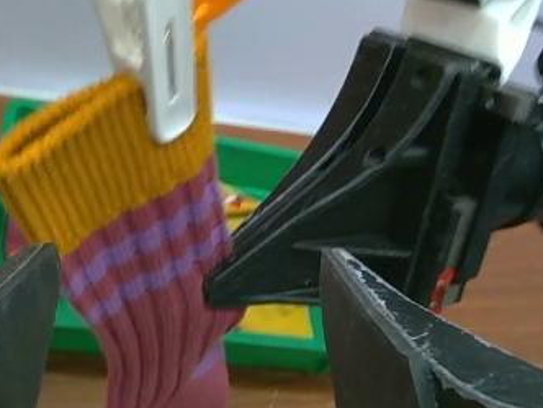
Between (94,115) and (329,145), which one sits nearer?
(94,115)

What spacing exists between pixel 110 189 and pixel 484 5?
15.4 cm

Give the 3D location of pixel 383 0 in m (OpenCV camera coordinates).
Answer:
(0.134, -0.243, 0.759)

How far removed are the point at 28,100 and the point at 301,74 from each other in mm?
354

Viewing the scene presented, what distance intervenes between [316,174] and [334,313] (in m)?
0.117

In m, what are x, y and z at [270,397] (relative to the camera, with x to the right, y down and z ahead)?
(-0.002, 0.168, 0.572)

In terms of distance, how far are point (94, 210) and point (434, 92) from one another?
123 mm

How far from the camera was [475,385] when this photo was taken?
7.6cm

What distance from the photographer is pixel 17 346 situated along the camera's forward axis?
0.115 metres

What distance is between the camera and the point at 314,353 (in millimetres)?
554

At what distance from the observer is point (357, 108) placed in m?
0.251

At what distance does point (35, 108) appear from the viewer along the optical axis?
60.4 cm

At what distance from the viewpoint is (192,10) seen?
0.157 metres

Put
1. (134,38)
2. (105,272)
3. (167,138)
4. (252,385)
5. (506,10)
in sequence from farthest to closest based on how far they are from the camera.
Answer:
(252,385), (506,10), (105,272), (167,138), (134,38)

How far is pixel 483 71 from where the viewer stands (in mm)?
233

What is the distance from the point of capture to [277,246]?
237 mm

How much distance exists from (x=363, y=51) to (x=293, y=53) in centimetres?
54.3

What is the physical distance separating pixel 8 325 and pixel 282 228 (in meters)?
0.135

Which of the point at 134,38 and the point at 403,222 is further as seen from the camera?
the point at 403,222

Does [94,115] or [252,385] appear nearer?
[94,115]

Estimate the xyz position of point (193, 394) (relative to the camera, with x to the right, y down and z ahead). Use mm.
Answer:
(-35, 83, 285)

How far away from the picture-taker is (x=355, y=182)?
0.235 meters

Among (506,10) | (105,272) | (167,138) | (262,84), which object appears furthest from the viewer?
(262,84)
